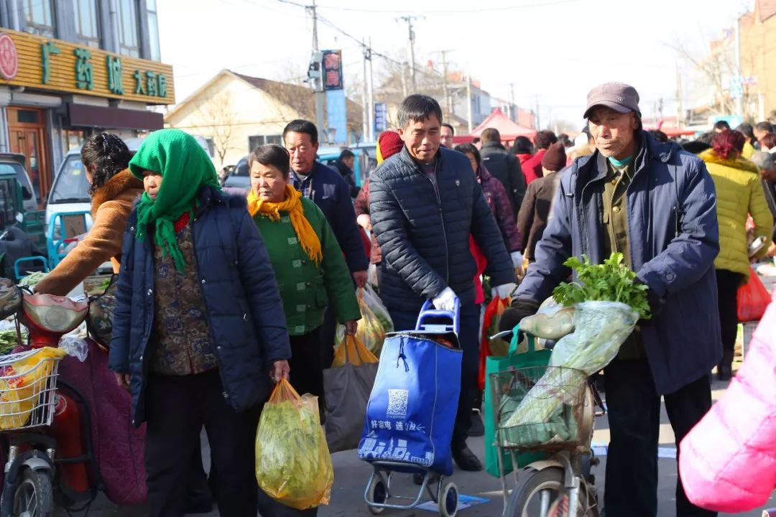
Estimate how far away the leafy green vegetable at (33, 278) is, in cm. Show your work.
Endpoints: (19, 284), (48, 273)
Real size ≈ 17.1 cm
Size in the image = √((48 − 19)² + (284 − 273)²) = 31 px
Focal length ≈ 960 px
Depth = focal length × real size ÷ size in the image = 960 × 17.1 ÷ 31 = 529.5 cm
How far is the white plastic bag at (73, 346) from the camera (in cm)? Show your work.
Endpoints: (61, 338), (88, 353)
Real size ≈ 15.8 cm
Size in the image = √((88 − 61)² + (353 − 338)²) = 31 px
Depth = focal length × real size ÷ size in the image = 960 × 15.8 ÷ 31 = 489.3 cm
